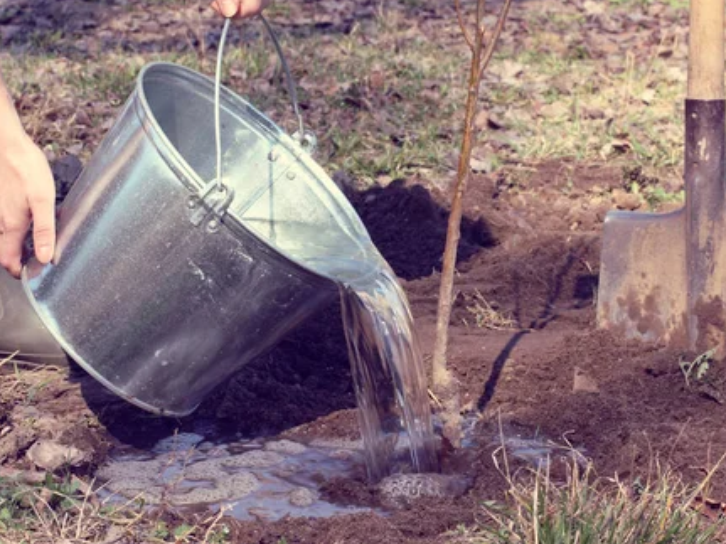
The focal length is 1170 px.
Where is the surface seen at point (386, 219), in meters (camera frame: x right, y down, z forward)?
(0.09, -0.20, 4.37)

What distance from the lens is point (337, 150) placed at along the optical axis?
190 inches

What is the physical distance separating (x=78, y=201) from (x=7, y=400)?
0.79 metres

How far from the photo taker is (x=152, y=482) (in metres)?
2.69

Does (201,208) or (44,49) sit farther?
(44,49)

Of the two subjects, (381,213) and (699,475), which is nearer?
(699,475)

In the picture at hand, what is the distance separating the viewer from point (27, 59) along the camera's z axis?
18.9 feet

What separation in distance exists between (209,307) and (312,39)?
4.29m

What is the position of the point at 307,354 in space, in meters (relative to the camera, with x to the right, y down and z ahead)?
(-0.16, 0.24, 3.45)

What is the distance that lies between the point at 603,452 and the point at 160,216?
122cm

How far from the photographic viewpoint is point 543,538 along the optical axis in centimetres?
204

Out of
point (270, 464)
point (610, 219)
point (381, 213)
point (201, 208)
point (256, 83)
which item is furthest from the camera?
point (256, 83)

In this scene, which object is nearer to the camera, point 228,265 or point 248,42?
point 228,265

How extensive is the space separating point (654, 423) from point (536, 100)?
9.62 ft

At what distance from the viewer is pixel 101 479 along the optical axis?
2.69 metres

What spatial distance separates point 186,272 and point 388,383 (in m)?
0.66

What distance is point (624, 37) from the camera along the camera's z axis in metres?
6.84

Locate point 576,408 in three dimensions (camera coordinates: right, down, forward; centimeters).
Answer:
(55, 35, 304)

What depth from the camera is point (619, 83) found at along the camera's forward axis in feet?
19.2

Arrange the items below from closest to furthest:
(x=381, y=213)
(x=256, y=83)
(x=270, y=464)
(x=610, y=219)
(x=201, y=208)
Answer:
1. (x=201, y=208)
2. (x=270, y=464)
3. (x=610, y=219)
4. (x=381, y=213)
5. (x=256, y=83)

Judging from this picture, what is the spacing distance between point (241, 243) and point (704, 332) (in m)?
1.60

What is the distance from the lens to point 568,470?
2.52 metres

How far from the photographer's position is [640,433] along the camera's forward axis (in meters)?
2.81
